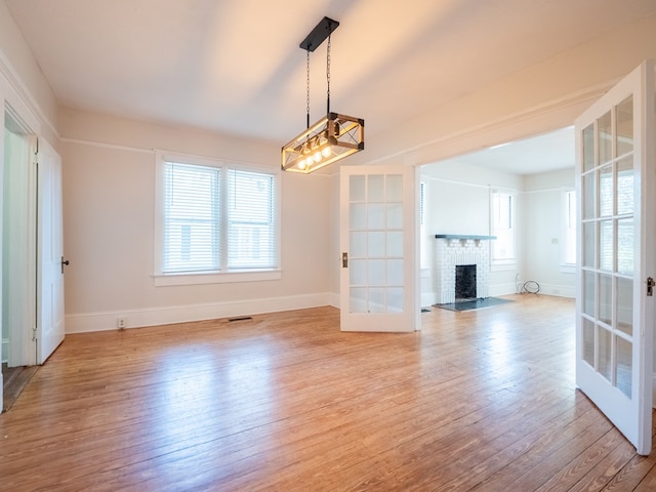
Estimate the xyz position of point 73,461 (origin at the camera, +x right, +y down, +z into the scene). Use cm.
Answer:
(-138, 117, 172)

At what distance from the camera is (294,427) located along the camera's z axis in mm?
2037

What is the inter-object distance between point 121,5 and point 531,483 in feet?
12.7

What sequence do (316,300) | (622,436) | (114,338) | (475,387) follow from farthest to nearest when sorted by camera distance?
(316,300)
(114,338)
(475,387)
(622,436)

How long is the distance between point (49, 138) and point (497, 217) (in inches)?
313

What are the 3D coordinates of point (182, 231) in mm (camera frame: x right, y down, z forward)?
(-2141, -219, 4676)

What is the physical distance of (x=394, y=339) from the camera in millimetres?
3855

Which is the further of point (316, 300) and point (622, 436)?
point (316, 300)

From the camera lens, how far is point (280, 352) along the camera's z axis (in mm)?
3445

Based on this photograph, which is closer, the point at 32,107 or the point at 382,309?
the point at 32,107

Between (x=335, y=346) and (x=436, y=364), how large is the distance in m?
1.10

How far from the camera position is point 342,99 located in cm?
371

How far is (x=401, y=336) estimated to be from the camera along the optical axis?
3973 mm

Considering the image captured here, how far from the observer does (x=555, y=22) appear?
2354 mm

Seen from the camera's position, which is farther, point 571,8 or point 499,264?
point 499,264

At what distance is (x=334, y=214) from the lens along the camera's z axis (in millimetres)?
5812

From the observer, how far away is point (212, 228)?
16.0 ft

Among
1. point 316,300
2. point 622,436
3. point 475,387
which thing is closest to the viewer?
point 622,436

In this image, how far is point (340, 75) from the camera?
10.3 ft

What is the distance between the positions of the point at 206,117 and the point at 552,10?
378 centimetres

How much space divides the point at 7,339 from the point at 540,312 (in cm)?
714

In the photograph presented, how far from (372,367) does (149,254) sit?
3.43m

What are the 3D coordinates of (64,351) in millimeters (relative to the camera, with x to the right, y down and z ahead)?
(-2845, 1132, 3414)
